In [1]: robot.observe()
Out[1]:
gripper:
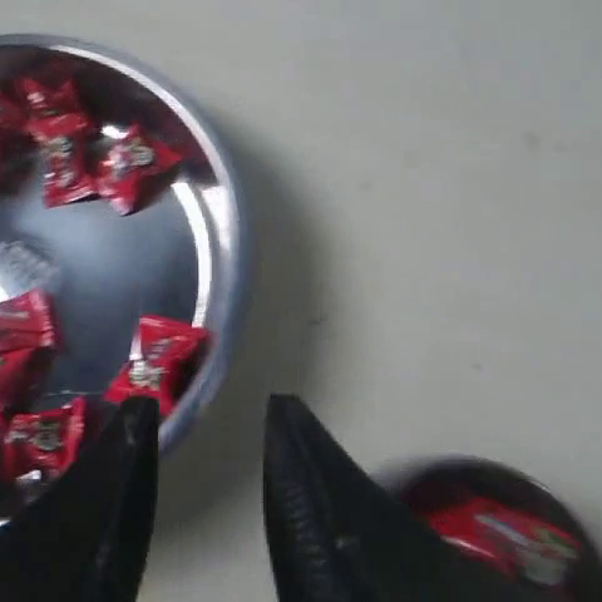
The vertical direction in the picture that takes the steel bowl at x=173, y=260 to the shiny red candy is up.
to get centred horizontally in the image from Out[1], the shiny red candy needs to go right.
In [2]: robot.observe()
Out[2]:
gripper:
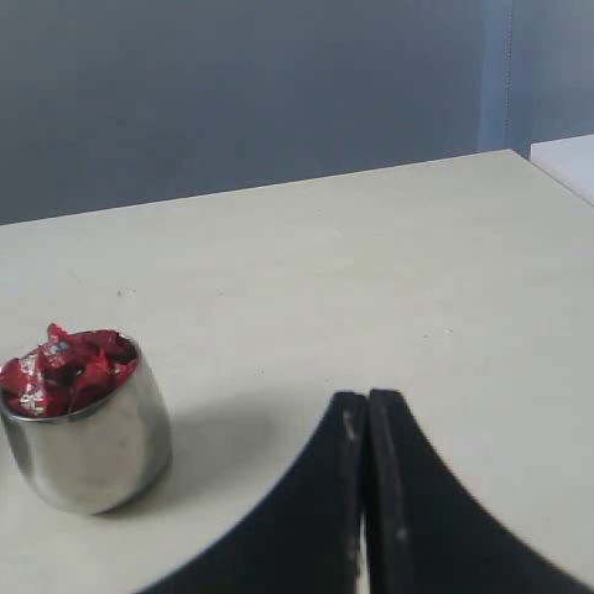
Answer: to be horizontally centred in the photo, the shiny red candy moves right.
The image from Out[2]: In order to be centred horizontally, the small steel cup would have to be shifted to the right.
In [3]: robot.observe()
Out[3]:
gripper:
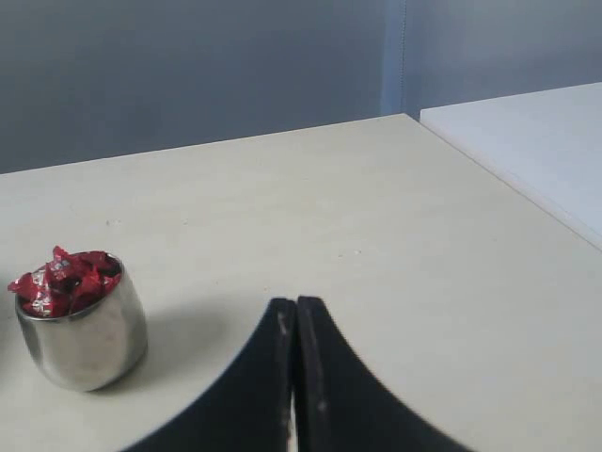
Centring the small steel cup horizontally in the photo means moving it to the right.
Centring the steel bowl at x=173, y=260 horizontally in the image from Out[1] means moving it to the right.
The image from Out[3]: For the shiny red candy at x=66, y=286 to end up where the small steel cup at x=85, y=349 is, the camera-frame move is 12 mm to the right, 40 mm down and 0 mm back.
